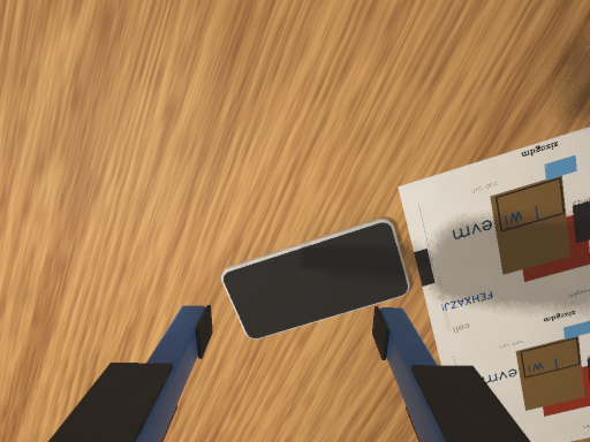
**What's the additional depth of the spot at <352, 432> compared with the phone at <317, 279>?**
approximately 5.2 cm

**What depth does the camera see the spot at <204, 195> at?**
approximately 24.3 cm

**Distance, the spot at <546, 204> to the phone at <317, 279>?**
approximately 18.8 cm

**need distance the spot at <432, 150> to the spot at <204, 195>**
approximately 17.7 cm

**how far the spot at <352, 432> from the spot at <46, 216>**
approximately 33.5 cm

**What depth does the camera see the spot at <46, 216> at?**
approximately 24.9 cm

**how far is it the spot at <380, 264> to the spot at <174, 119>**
approximately 19.2 cm

